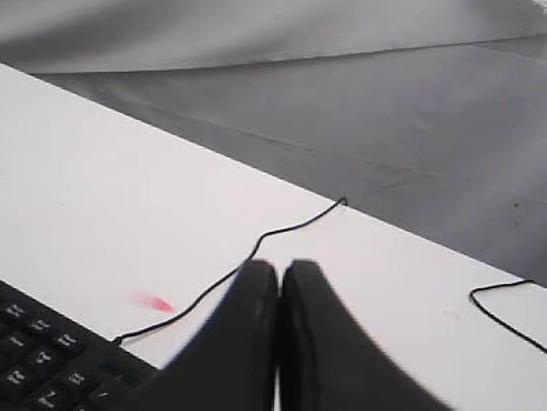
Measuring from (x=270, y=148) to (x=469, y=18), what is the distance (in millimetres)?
408

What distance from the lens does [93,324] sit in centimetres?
45.2

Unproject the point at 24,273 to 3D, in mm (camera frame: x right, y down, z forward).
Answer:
(-173, 47, 478)

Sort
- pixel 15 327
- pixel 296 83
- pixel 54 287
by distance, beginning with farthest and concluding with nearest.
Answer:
pixel 296 83 > pixel 54 287 > pixel 15 327

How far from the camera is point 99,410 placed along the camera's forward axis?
35.9 cm

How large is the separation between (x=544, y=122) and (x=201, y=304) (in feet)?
2.596

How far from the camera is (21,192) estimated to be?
571 mm

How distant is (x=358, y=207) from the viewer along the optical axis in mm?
1228

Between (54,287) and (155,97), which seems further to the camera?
(155,97)

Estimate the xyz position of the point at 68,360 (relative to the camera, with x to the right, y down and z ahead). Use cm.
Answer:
(-11.3, 8.5, 38.4)

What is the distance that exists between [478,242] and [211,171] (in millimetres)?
642

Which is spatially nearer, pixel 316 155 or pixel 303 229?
pixel 303 229

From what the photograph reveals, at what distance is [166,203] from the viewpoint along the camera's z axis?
620 mm

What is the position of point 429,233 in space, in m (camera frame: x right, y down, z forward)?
(0.274, 0.049, 1.204)

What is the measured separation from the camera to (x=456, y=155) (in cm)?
114.6

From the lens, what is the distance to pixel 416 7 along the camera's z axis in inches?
42.42

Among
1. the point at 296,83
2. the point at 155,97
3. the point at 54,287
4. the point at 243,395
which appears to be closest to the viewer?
the point at 243,395

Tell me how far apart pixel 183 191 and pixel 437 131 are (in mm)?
621

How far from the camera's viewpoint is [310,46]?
3.767 ft

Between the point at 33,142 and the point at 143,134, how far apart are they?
0.125 meters

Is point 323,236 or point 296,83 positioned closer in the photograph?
point 323,236

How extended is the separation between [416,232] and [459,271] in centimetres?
57.0

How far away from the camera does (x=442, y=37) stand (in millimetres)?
1085
